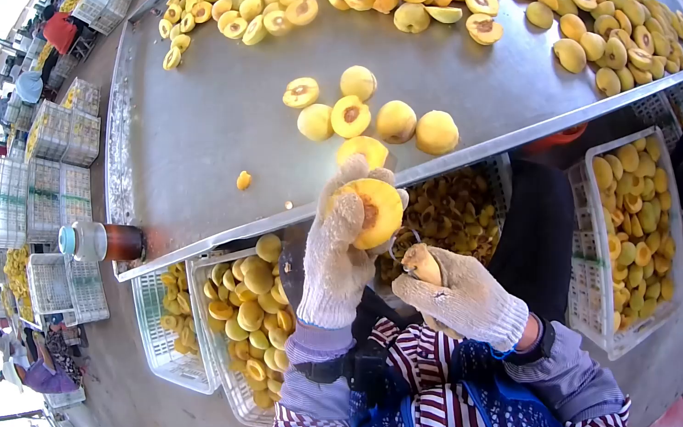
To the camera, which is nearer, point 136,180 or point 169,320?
point 136,180

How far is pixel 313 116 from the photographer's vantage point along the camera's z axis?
461 millimetres

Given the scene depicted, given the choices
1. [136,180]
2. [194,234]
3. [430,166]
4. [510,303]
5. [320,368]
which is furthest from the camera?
[136,180]

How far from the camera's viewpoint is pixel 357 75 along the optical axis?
1.420 feet

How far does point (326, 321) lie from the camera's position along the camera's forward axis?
0.889ft

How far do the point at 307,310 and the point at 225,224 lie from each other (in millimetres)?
339

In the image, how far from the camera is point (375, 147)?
0.41 meters

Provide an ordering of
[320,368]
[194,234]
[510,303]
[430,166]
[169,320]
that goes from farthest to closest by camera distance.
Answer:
[169,320], [194,234], [430,166], [320,368], [510,303]

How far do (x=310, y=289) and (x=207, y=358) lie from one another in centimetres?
68.0

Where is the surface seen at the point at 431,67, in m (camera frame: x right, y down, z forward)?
(0.162, -0.257, 0.437)

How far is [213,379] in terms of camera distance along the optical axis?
2.289 feet

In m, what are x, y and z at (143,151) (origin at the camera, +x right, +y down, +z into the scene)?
(-0.573, -0.172, 0.662)

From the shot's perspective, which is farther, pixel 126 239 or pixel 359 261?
pixel 126 239

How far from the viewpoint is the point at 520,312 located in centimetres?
20.5

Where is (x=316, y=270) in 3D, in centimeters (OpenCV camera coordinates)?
(-2.3, 5.2, 25.4)

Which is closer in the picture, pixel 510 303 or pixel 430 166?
pixel 510 303

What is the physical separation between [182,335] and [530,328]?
3.718ft

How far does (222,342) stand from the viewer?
720 mm

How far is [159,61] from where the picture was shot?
671 mm

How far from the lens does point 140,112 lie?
2.241 feet

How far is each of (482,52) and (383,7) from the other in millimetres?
203

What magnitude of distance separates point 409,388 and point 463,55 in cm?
53.4

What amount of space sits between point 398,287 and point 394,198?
0.08 meters
